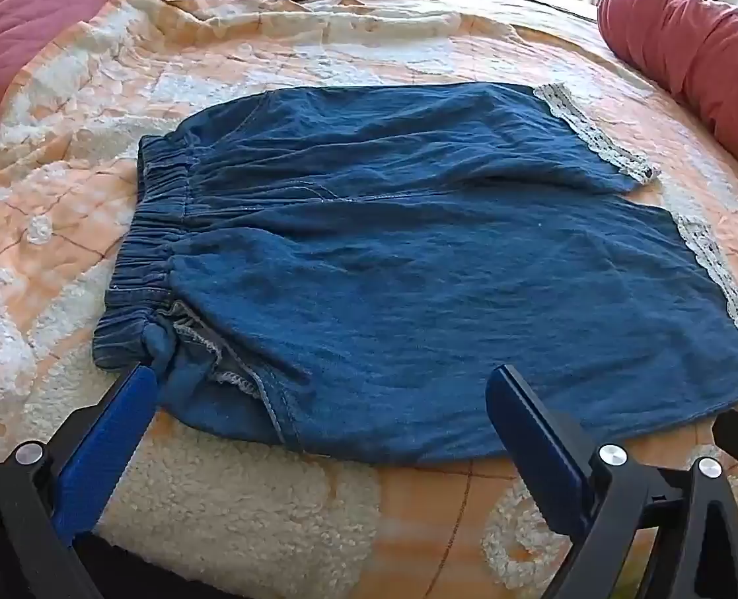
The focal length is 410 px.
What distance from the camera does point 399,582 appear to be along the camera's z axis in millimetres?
149

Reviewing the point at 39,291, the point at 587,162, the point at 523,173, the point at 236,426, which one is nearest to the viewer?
the point at 236,426

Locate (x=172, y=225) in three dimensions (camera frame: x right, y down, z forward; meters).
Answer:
(-0.117, -0.043, 0.220)

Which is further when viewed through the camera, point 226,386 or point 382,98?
point 382,98

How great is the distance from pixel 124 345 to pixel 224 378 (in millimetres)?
53

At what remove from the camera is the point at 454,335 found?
20.9cm

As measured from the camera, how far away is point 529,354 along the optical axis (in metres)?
0.205

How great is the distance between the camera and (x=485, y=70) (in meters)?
0.480

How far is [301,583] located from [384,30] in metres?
0.635

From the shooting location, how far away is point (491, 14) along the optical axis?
0.732 metres

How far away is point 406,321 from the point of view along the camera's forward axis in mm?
210

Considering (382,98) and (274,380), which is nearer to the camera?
(274,380)

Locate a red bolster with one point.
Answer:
(735, 65)

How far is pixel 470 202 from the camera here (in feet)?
0.905

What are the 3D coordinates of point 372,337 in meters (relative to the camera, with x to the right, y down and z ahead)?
(0.002, 0.019, 0.202)

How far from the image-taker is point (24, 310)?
0.181 m

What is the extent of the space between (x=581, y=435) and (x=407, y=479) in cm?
10.3

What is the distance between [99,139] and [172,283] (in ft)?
0.801
